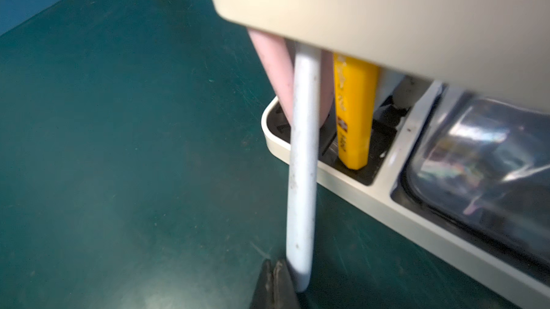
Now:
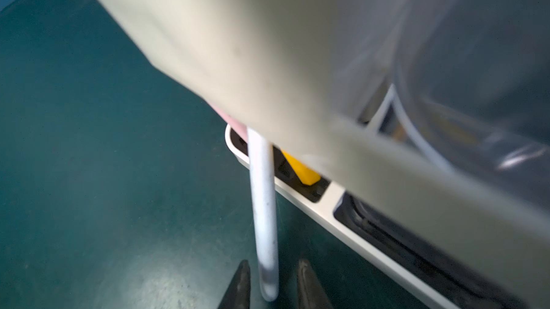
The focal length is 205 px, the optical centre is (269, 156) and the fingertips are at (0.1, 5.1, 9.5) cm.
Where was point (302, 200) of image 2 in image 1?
[352, 182]
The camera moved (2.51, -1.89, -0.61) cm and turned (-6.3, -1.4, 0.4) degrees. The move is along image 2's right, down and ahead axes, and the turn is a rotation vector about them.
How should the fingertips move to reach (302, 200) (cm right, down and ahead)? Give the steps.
In image 1: (352, 182)
Lens distortion: small
With the camera's turn undone = (352, 182) rotated by (6.3, 1.4, -0.4) degrees = (357, 159)
Shift in x = 357 − 302 = 55 px
Pixels from centre = 357 − 269 = 88 px
Depth = (focal length × move right − pixels from centre × move ahead) / shift = (205 × 2.51 − 88 × (-0.61)) / 55 = (514.55 − (-53.68)) / 55 = 568.23 / 55 = 10.3 cm
Right of the camera ≈ 1.7 cm
Down from the camera ≈ 2.0 cm
Offset = (right, down, depth) − fingertips = (1.7, 2.0, 10.3) − (0.1, 5.1, 9.5) = (1.6, -3.1, 0.8) cm
Between the fingers? no
